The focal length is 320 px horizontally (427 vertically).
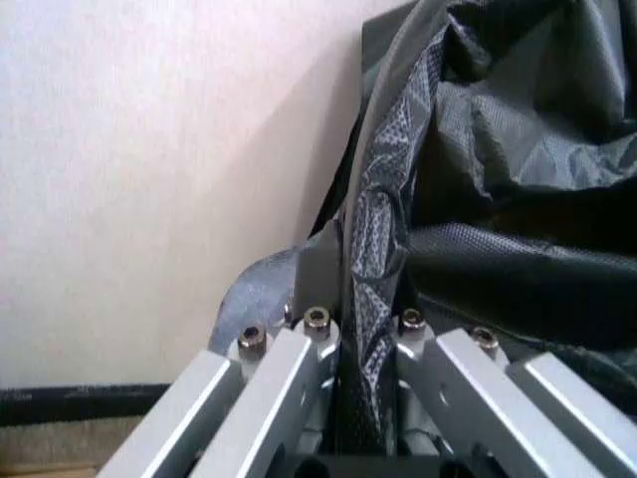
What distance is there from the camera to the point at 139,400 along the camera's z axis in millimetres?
465

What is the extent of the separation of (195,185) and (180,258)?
7.5cm

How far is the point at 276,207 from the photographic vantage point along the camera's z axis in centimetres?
37.3

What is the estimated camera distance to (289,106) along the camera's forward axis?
32.1 cm

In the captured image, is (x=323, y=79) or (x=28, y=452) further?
(x=28, y=452)

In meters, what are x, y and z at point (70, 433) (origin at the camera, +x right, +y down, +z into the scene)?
(-0.339, 0.197, 0.437)

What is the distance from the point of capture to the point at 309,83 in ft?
1.037

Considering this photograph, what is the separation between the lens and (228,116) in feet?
1.018

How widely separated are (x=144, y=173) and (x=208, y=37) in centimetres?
11.8

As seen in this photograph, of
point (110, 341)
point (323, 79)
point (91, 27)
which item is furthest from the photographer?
point (110, 341)

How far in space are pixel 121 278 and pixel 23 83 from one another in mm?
167

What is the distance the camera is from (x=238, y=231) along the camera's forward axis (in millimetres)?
375

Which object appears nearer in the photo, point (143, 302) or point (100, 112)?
point (100, 112)

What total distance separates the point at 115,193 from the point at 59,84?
83 millimetres

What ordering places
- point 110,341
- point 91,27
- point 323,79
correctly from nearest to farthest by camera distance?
point 91,27 < point 323,79 < point 110,341

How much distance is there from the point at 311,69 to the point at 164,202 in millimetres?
181

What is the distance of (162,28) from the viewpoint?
0.263 m

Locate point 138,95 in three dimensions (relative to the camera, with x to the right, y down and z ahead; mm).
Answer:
(-157, -97, 281)

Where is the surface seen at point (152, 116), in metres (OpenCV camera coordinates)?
(-0.150, -0.086, 0.292)

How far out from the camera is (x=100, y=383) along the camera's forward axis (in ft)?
1.416

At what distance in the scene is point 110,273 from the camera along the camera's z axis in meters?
0.355

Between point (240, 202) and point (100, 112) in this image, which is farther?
point (240, 202)
